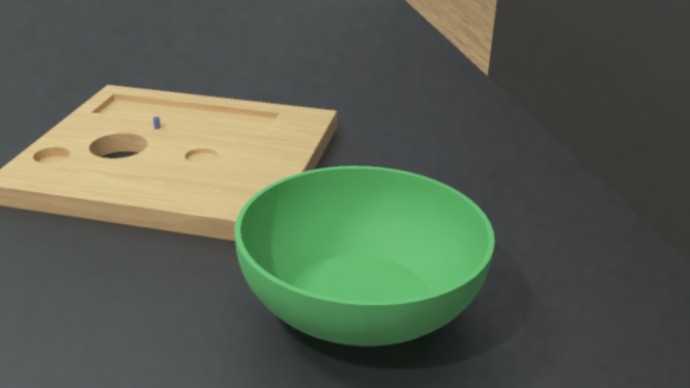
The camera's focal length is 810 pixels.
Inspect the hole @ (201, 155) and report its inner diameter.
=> 21 mm
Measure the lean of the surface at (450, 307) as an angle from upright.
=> 9 deg
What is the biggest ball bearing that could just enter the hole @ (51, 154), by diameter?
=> 23 mm
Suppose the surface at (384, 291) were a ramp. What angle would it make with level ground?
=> 0 deg
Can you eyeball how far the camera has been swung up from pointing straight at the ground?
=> 60 deg
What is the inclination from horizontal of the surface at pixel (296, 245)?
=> 43 deg
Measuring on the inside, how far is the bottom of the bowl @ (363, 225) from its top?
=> 41 mm
